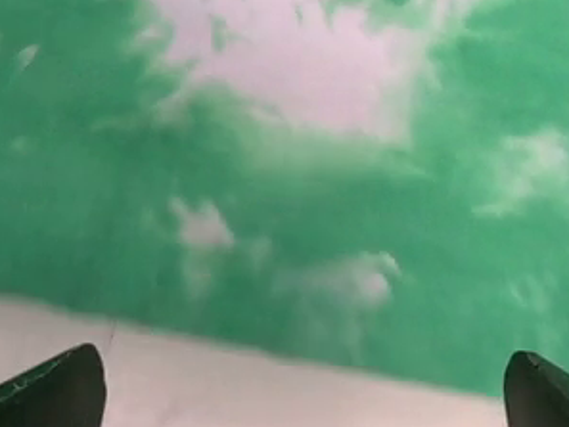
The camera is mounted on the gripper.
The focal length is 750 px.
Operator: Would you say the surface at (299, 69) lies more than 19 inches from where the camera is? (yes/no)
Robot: No
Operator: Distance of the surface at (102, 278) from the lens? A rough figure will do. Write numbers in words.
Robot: Nine inches
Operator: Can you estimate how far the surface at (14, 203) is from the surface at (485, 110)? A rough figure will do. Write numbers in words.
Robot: Six inches
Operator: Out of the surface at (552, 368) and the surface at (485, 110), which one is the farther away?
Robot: The surface at (485, 110)
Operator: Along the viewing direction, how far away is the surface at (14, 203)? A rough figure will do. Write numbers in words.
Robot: Eight inches
